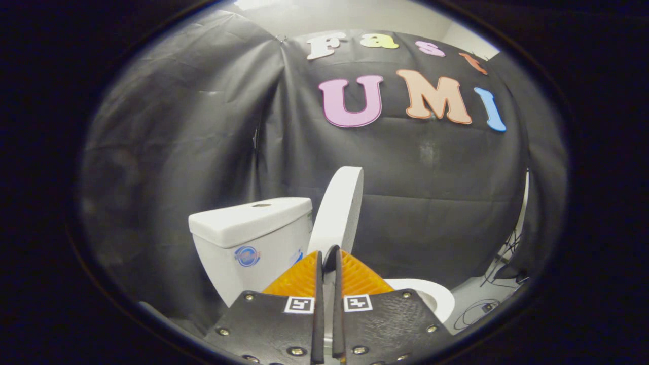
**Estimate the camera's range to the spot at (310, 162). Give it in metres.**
0.779 m

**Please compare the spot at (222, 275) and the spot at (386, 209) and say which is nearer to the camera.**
The spot at (222, 275)

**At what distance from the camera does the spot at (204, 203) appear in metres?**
0.461 m

